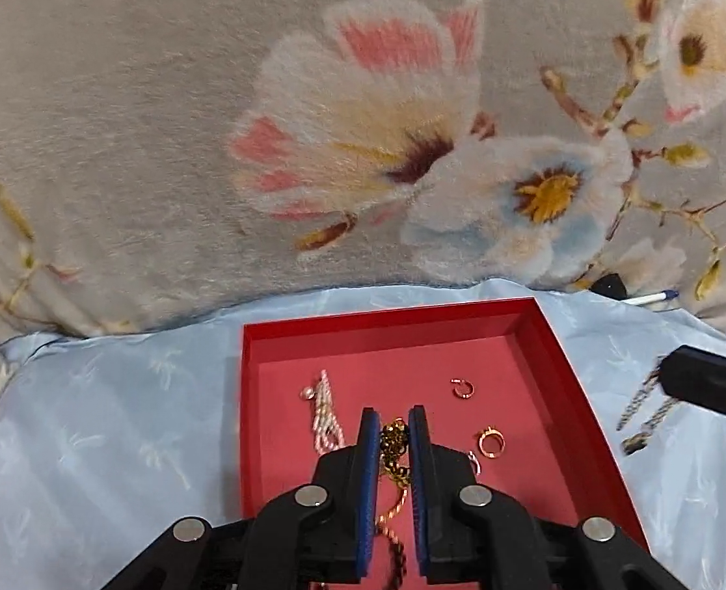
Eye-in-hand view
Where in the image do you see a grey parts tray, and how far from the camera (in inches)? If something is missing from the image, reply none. none
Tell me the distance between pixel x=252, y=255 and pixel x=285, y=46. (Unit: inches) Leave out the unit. 7.2
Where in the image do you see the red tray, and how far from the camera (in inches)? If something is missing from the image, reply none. x=581, y=406, 10.0 inches
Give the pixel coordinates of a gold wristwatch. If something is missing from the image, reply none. none
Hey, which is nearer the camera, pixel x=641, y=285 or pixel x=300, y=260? pixel x=300, y=260
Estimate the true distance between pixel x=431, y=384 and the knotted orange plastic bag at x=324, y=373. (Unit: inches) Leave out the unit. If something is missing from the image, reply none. none
